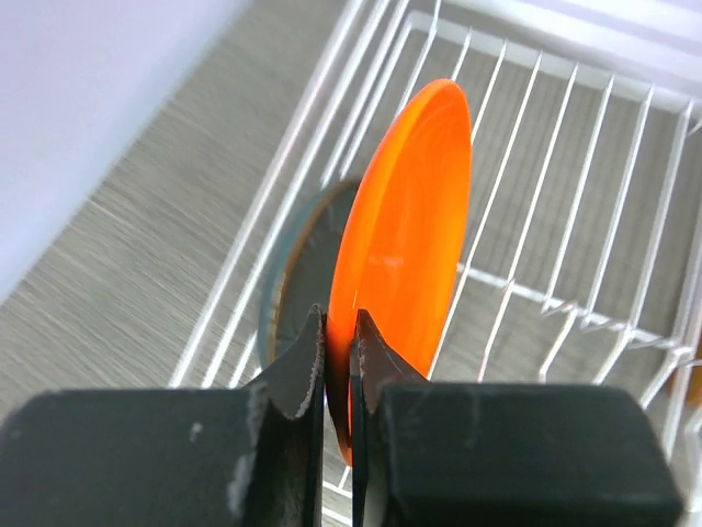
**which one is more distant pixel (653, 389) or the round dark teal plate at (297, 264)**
Pixel (653, 389)

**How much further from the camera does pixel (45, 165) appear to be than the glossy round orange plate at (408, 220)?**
Approx. 0.115 meters

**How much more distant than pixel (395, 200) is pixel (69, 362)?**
Approx. 0.131 meters

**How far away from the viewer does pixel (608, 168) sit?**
Approx. 0.347 meters

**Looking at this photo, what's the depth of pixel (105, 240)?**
Approx. 0.341 meters

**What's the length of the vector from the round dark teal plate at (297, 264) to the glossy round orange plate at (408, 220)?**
Approx. 0.056 meters

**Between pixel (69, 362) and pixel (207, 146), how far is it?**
Approx. 0.199 meters

